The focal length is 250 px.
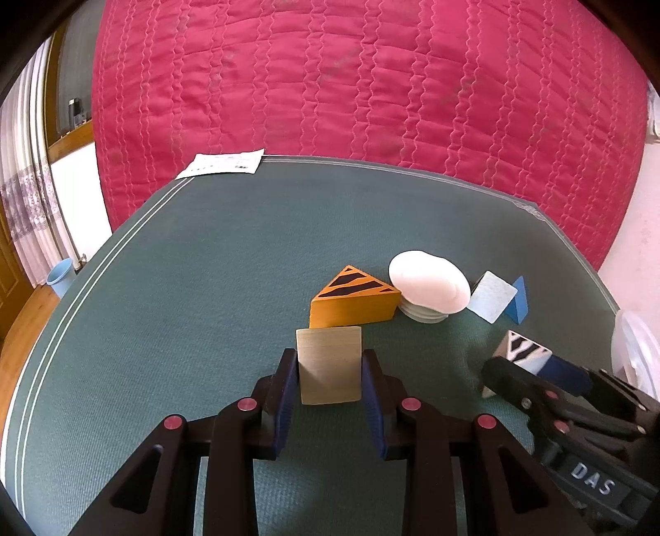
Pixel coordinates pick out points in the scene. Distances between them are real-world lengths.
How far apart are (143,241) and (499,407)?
1.185 ft

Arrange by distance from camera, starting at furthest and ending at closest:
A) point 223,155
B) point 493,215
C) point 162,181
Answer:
point 162,181
point 223,155
point 493,215

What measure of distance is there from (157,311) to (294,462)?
0.476ft

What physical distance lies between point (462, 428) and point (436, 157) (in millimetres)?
516

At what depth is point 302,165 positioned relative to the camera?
1.315ft

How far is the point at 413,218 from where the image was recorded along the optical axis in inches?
11.60

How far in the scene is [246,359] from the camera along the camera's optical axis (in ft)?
0.47

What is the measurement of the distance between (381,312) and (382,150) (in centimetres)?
40.5

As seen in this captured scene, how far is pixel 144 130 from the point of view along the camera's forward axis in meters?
0.39

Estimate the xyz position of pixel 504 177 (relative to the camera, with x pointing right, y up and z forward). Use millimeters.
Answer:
(397, 254, 436)

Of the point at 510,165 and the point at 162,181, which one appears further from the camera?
the point at 162,181

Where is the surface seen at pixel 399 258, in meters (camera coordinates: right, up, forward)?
(0.053, 0.024, 0.190)

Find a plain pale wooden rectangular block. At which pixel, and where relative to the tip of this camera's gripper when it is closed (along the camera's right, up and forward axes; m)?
[329,365], offset (0.000, 0.000, -0.018)

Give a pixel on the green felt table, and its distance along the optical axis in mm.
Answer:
(206, 289), 183 mm

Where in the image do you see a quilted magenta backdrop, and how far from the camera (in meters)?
(371, 83), 0.352 meters

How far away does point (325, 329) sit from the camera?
112mm

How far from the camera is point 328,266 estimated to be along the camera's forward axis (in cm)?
21.5

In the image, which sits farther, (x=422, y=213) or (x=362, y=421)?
(x=422, y=213)

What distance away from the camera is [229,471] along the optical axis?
1.92 inches

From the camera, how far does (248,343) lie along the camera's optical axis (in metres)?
0.15
